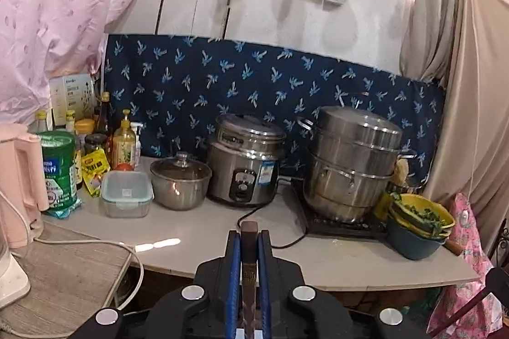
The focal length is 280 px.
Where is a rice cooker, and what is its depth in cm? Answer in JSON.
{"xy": [246, 147], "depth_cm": 82.1}
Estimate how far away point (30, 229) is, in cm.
46.4
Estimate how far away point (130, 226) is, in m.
0.673
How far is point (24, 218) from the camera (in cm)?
44.2
